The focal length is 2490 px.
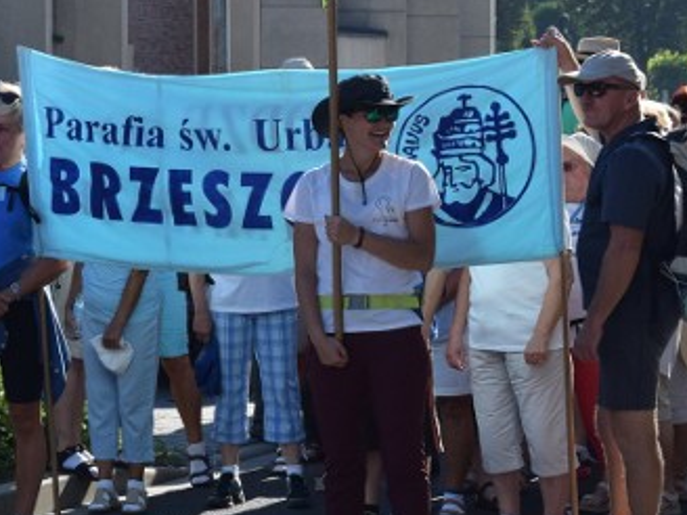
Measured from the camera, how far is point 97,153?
425 inches

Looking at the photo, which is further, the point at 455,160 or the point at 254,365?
the point at 254,365

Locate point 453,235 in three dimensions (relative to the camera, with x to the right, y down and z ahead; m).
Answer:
(0.45, -0.09, 10.25)

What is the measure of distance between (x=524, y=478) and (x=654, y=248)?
101 inches

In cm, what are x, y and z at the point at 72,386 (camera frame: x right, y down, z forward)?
(-130, 62, 1195)

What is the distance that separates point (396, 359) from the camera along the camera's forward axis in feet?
29.8

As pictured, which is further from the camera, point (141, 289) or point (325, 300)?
point (141, 289)

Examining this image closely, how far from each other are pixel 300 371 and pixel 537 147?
283 cm

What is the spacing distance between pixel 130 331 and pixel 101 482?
73 cm

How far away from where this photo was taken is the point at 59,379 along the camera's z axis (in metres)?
11.9

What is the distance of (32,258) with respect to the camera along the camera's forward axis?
10392mm

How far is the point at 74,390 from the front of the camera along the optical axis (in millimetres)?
11933

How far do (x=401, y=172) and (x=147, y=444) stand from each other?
10.00 feet

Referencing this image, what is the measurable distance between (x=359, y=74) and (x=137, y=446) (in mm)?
2965

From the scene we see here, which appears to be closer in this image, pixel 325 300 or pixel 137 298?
pixel 325 300

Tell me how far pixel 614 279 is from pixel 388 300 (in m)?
0.87

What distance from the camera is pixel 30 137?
10.7m

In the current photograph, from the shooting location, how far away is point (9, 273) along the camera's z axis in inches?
405

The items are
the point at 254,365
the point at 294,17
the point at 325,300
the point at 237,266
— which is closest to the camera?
the point at 325,300

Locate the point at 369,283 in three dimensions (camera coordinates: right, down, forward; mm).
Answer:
(94, 94, 9072)

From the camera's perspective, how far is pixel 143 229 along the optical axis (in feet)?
35.8

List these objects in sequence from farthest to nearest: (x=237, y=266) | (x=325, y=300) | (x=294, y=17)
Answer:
(x=294, y=17) > (x=237, y=266) > (x=325, y=300)

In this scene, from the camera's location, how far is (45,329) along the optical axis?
10.4 metres
